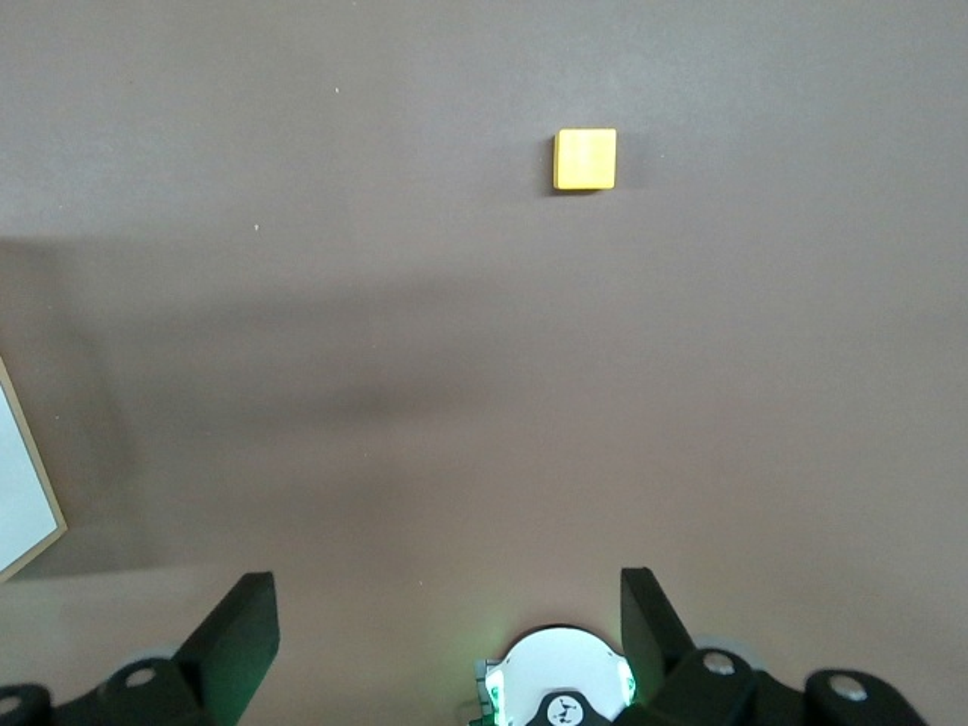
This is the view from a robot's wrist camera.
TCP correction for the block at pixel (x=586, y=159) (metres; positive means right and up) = (0.101, 0.199)
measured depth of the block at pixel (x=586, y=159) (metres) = 0.515
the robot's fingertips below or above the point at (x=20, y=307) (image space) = below
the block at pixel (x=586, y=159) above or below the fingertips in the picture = above
